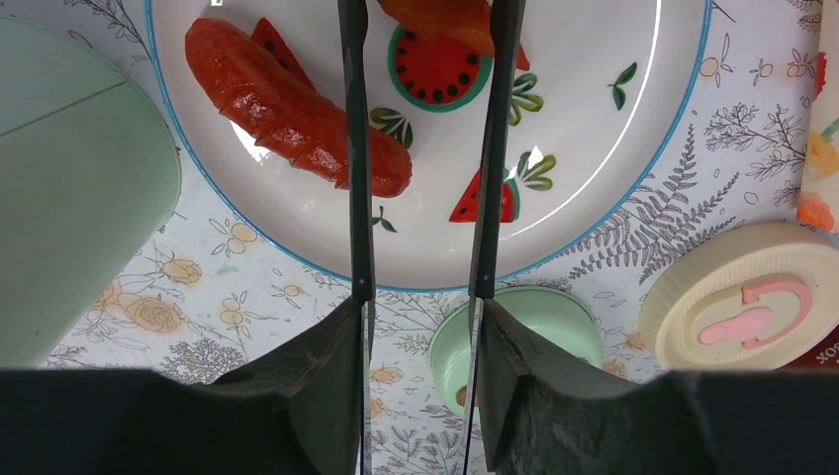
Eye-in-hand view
Compare the food at (289, 118) and the fruit-printed plate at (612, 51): which is nearer the fingertips? Format: JSON
Answer: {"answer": "food"}
